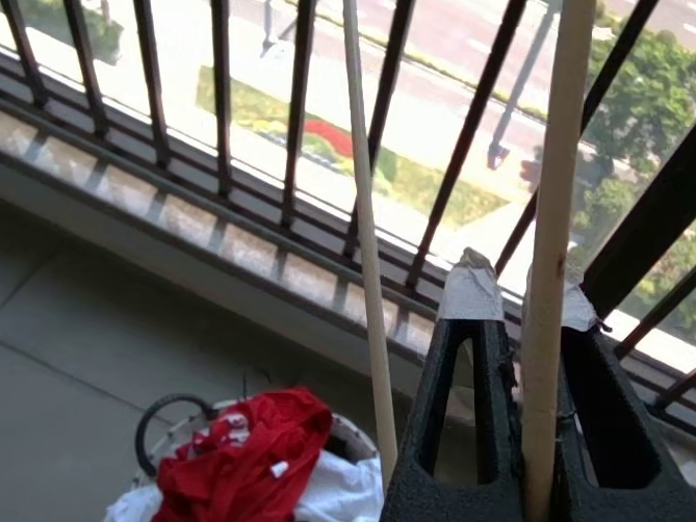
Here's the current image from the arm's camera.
| distance camera to the point at (317, 66) | 98.8 cm |
| the red garment seen at (237, 479) distance to camera | 90.6 cm |
| the point at (94, 479) behind the point at (690, 389) (depth) | 17.2 cm |
| 3D dist the point at (317, 66) to the red garment seen at (237, 479) | 57.4 cm |
| the point at (218, 518) distance from lens | 88.6 cm |
| the point at (86, 383) camera distance | 139.6 cm |
| the point at (201, 193) depth from viewpoint | 128.7 cm |
| real distance the point at (218, 518) to the point at (201, 193) | 60.9 cm |
